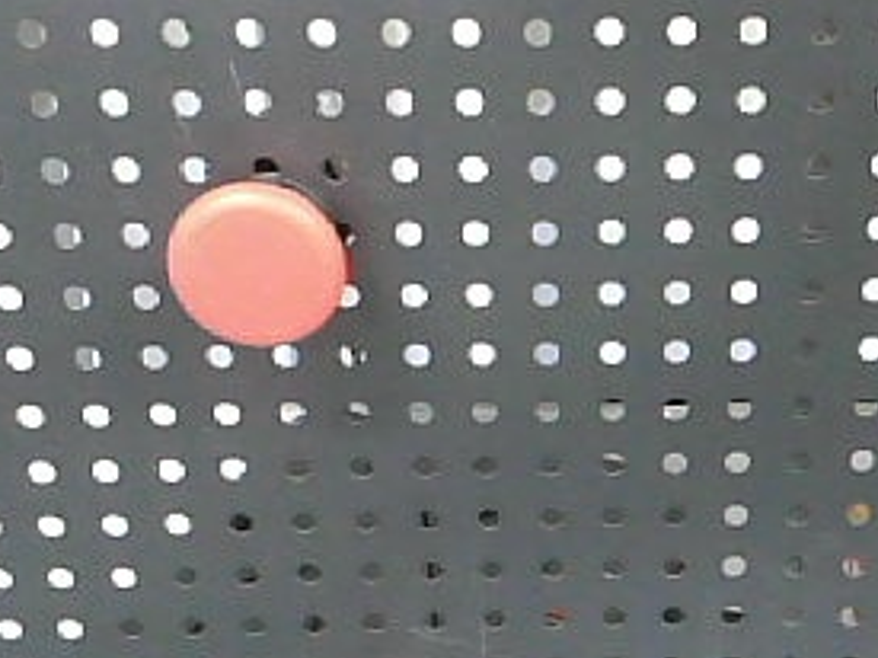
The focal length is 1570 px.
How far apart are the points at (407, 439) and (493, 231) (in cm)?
6.0
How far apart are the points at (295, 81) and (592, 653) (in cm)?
16.9
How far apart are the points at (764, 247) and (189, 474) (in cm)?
15.4
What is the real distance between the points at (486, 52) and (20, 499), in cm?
16.7
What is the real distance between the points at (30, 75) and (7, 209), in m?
0.033
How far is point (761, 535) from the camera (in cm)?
40.6
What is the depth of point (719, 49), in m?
0.349
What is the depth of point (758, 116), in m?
0.356
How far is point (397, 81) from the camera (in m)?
0.350
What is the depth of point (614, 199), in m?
0.365
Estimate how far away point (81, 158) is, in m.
0.358
